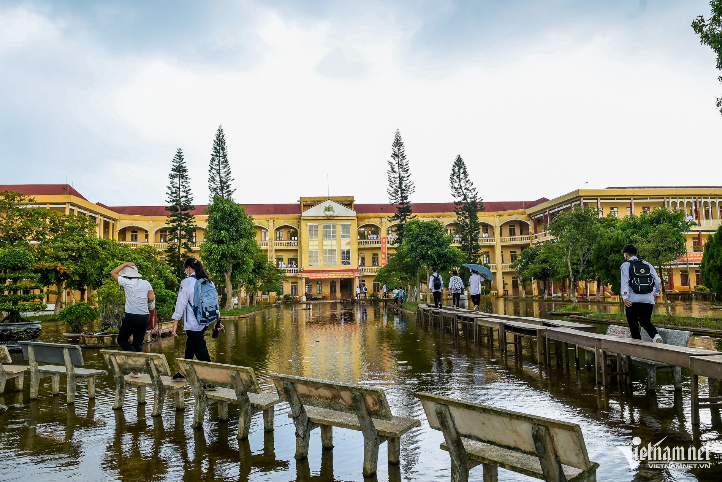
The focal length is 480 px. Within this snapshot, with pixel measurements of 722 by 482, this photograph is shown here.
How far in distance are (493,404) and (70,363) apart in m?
5.05

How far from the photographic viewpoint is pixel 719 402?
4496mm

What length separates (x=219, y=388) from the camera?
5.10 metres

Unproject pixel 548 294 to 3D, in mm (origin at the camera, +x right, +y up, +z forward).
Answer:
(15543, -4409, 40188)

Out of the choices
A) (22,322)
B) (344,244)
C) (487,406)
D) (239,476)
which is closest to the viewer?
(487,406)

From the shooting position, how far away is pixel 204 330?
5.83 meters

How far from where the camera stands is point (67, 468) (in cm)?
376

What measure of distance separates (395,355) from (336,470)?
230 inches

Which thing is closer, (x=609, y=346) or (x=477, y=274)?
(x=609, y=346)

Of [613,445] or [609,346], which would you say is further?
[609,346]

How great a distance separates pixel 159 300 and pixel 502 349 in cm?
902

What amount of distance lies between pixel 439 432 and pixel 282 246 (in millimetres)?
41400

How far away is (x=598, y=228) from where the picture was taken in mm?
22484

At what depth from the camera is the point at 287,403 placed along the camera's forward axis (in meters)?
6.00

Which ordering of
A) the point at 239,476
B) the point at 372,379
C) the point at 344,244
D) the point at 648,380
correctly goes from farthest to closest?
the point at 344,244 → the point at 372,379 → the point at 648,380 → the point at 239,476

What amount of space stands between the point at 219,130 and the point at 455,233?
65.2ft

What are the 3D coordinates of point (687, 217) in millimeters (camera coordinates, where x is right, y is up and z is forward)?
(26282, 1929, 39062)

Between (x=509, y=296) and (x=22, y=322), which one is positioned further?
(x=509, y=296)

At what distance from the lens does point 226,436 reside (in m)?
4.51

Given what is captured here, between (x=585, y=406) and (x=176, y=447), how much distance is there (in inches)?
163

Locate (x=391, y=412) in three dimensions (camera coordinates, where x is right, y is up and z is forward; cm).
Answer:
(34, -187, 530)

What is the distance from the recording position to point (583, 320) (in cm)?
1606

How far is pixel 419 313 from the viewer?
59.3ft
